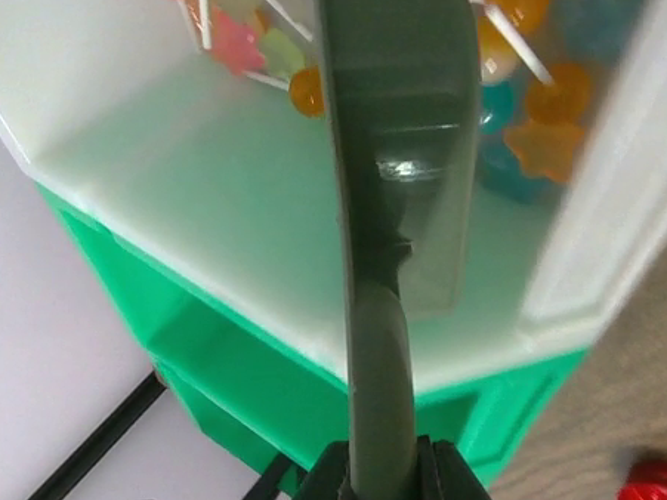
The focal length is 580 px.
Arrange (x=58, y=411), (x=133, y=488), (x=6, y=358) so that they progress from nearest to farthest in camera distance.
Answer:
(x=6, y=358) < (x=58, y=411) < (x=133, y=488)

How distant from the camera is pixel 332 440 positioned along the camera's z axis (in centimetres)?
25.2

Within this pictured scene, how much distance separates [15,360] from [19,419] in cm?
11.8

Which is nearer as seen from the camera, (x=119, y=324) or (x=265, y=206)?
(x=265, y=206)

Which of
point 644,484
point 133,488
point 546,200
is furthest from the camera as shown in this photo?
point 133,488

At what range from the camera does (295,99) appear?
0.647 ft

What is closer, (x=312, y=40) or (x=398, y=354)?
(x=398, y=354)

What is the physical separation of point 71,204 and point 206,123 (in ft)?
0.17

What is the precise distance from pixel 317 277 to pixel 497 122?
2.63 inches

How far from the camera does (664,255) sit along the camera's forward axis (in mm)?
160

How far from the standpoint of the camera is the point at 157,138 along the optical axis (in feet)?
0.66

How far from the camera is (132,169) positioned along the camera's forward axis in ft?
0.64

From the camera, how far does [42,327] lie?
1.926ft

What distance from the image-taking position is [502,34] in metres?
0.14

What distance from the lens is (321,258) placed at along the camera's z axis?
0.536 ft

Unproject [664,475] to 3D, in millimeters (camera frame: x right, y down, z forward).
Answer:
(136, 93, 224)

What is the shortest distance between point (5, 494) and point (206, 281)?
0.75 meters

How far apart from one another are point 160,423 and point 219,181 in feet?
2.62

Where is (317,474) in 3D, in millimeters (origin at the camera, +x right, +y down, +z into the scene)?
(-2, 30, 78)

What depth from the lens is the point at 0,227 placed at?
0.46 meters

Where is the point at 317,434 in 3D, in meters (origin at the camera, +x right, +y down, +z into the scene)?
(-0.007, 0.081, 0.254)

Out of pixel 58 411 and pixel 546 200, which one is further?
pixel 58 411
